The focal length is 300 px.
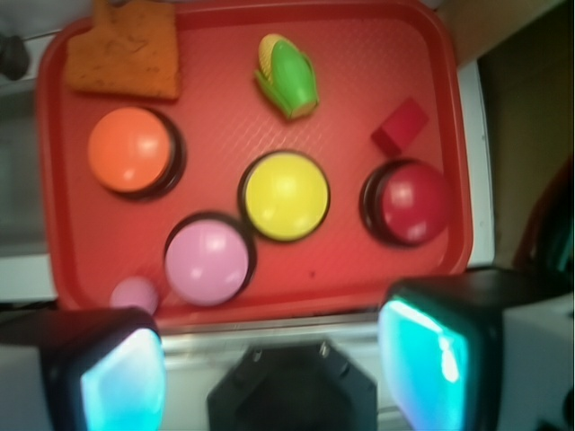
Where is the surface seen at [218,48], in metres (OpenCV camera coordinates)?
(-0.053, -0.168, 0.283)

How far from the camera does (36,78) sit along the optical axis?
0.26 m

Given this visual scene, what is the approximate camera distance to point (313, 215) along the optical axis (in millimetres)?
254

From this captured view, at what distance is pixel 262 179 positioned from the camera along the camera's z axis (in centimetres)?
25.1

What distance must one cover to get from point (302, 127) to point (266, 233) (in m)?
0.11

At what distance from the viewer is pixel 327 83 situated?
29.1cm

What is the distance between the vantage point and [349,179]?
29.2cm

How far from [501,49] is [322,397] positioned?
38.5cm

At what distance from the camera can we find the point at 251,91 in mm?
285

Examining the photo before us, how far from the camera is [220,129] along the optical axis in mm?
282

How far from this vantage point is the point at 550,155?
0.24 m

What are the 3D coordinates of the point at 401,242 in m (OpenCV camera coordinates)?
(0.121, 0.022, 0.277)

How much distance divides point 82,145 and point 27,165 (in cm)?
6.5

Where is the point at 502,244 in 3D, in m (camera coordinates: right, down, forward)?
(0.245, 0.027, 0.301)

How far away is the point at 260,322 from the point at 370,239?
0.441ft

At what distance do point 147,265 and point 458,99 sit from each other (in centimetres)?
34.6

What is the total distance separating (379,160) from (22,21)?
382 mm

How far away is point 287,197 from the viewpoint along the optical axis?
0.818ft
